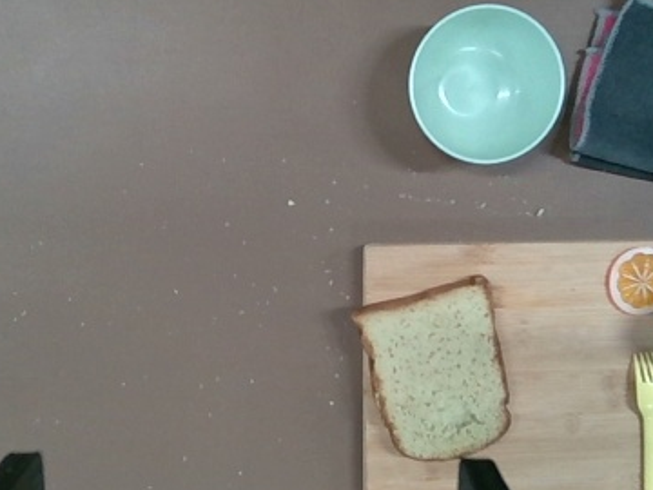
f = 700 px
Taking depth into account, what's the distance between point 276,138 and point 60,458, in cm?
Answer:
33.2cm
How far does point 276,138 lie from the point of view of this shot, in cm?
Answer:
58.1cm
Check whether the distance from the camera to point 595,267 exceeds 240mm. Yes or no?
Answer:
yes
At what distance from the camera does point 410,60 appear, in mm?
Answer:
578mm
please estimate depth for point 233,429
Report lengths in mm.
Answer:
610mm
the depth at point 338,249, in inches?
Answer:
23.5in
